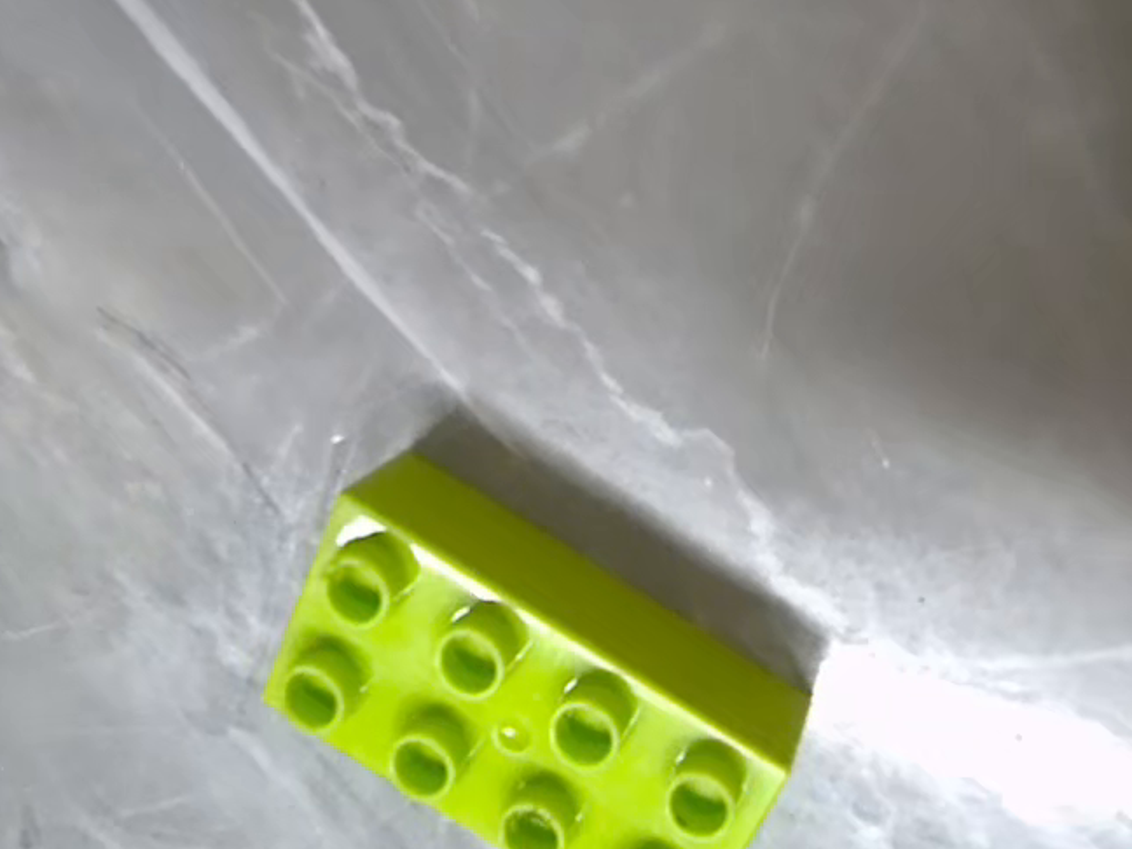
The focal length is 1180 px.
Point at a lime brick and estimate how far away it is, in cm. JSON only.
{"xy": [476, 668], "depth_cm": 14.8}
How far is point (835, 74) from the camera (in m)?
0.136
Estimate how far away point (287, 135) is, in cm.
15.1
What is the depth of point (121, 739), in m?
0.186
